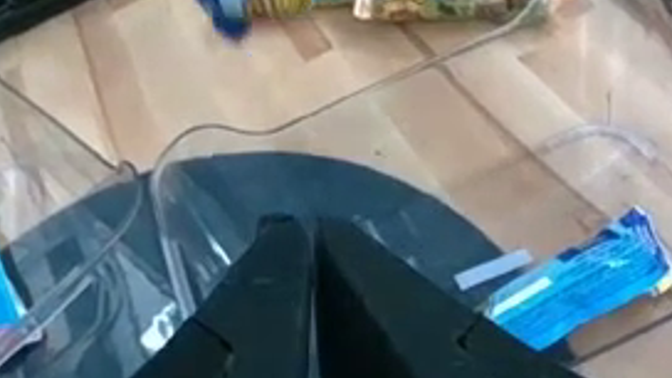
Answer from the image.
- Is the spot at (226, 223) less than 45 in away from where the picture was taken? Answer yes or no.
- Yes.
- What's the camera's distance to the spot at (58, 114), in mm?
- 575 mm, roughly.
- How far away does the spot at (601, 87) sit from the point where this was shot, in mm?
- It's 475 mm away.
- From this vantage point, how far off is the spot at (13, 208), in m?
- Roughly 0.518 m from the viewpoint.
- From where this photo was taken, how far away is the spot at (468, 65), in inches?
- About 20.1 in from the camera.
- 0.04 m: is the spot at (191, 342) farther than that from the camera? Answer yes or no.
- Yes.
